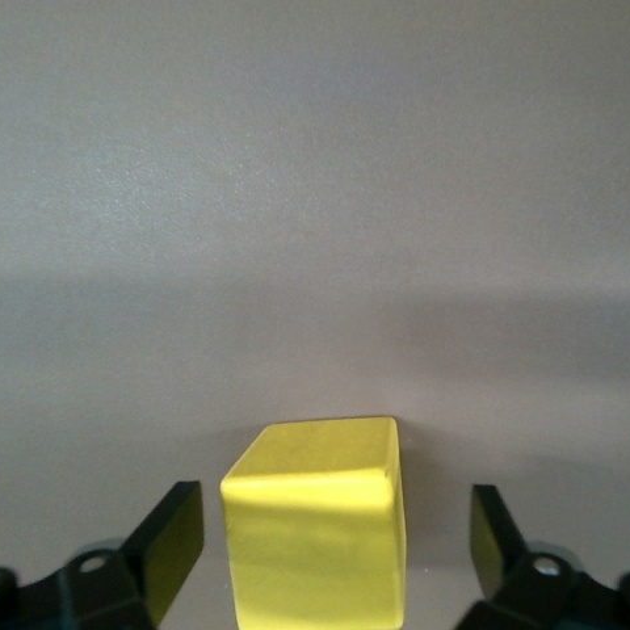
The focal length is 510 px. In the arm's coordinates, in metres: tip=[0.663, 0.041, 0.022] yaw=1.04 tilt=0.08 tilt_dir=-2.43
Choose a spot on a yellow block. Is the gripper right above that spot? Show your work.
Yellow block: at (318, 525)
Where the gripper would land: (341, 501)
Offset right in the picture ≈ -0.004 m
Offset up in the picture ≈ 0.003 m
Picture right, in the arm's axes = (cos(yaw), sin(yaw)) = (cos(1.04), sin(1.04)) = (0.506, 0.862)
Picture up, in the arm's axes = (-sin(yaw), cos(yaw)) = (-0.862, 0.506)
Move = offset right × picture right + offset up × picture up = -0.004 × (0.506, 0.862) + 0.003 × (-0.862, 0.506) = (-0.005, -0.002) m
Target = tip + move = (0.663, 0.041) + (-0.005, -0.002) = (0.658, 0.039) m
Distance to move = √((-0.005)² + (-0.002)²) = 0.005 m
Lined up (within 0.02 m)? 0.005 < 0.02, so yes
